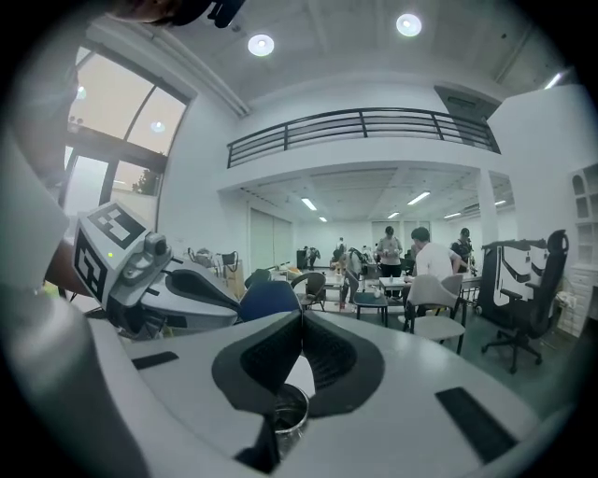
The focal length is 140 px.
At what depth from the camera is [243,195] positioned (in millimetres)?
4256

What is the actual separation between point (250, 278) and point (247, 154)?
3178 millimetres

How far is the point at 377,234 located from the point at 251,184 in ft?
22.154

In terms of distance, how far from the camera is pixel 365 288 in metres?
4.404

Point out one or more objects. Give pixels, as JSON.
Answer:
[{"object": "tall window", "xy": [111, 148]}]

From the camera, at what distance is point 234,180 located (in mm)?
3082

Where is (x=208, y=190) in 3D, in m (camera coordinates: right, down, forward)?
(-2.304, -1.221, 3.072)

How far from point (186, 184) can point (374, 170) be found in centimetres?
430.3

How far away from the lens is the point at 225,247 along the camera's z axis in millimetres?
3643

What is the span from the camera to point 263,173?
2824mm

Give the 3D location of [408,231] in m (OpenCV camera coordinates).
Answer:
(6.027, -0.471, 6.742)

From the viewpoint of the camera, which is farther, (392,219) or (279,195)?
(392,219)

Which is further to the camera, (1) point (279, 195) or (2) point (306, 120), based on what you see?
(1) point (279, 195)

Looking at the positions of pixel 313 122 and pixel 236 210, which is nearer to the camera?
pixel 313 122

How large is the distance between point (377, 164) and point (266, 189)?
125.82 inches

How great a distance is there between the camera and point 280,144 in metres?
2.828

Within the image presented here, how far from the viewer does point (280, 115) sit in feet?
10.227

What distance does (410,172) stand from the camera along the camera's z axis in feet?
8.919
